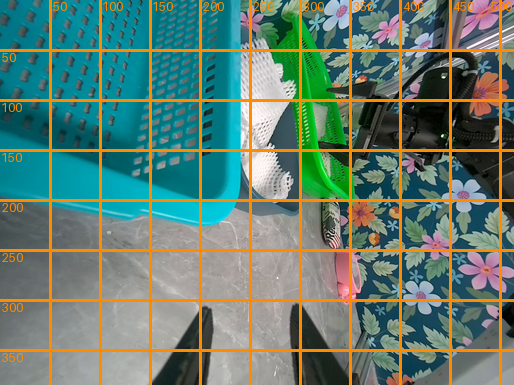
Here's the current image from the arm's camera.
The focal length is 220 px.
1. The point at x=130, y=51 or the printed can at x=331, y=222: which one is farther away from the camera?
The printed can at x=331, y=222.
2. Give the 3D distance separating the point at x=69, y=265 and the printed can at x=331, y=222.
537 mm.
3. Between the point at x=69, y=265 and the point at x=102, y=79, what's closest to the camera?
The point at x=69, y=265.
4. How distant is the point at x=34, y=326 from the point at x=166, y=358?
96 mm.
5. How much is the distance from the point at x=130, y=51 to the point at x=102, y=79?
51 mm.
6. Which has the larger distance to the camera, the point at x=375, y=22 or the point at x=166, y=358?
The point at x=375, y=22.
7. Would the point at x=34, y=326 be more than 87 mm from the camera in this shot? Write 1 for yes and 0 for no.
1
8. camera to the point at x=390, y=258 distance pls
692 mm.
